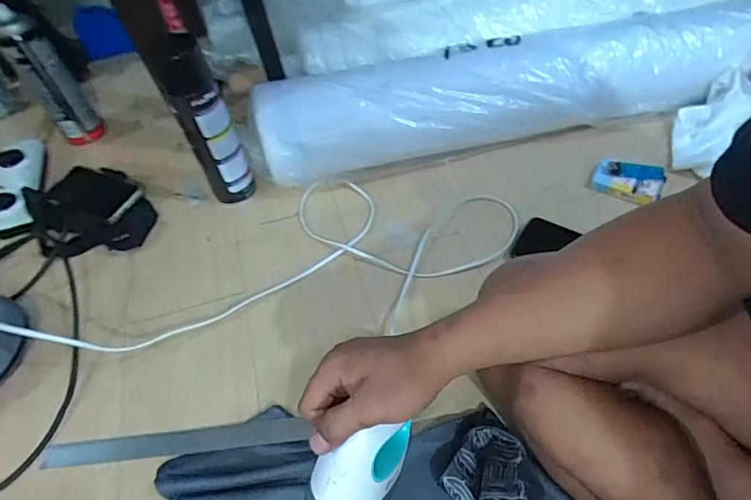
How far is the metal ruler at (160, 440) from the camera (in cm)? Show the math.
Opposite edges: (42, 459), (308, 426)
Real size ≈ 29.1 cm
Size in pixels = sqrt((308 - 42)^2 + (459 - 426)^2) = 268 px
Focal length ≈ 490 px
Distance from the camera = focal length * real size / size in pixels = 490 * 29.1 / 268 = 53.2 cm
